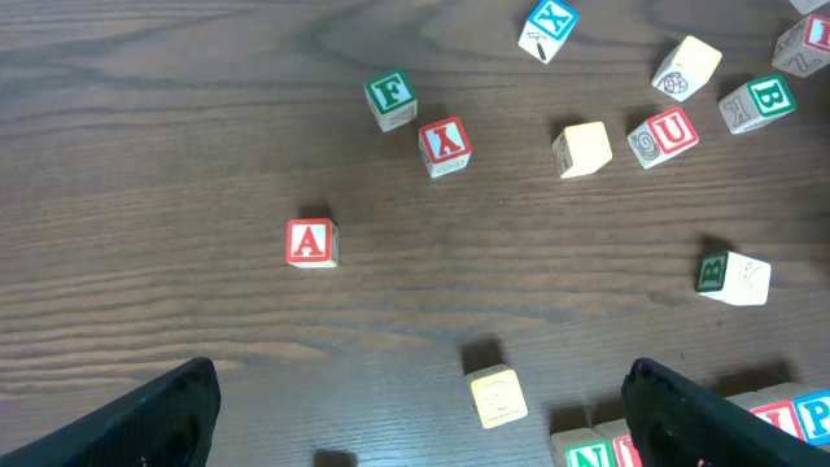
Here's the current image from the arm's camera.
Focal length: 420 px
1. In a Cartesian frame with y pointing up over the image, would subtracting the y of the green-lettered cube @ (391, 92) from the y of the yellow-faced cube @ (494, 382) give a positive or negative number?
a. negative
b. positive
a
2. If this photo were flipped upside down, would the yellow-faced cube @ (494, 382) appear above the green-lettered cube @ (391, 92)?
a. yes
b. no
a
